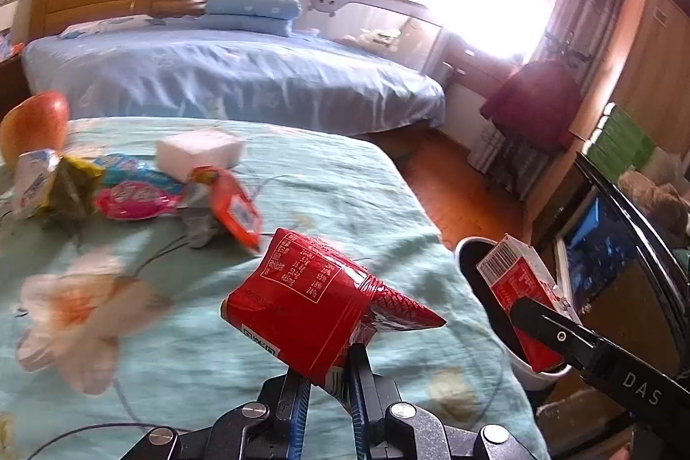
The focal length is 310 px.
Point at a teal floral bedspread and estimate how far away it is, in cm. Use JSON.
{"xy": [85, 339], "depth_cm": 12.8}
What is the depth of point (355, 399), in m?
0.09
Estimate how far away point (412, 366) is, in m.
0.18
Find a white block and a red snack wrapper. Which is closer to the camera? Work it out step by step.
White block: pixel (212, 146), depth ≈ 22.6 cm
Red snack wrapper: pixel (308, 301), depth ≈ 10.0 cm
Depths: 10.0 < 22.6
Closer to the camera: red snack wrapper
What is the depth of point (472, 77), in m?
1.89
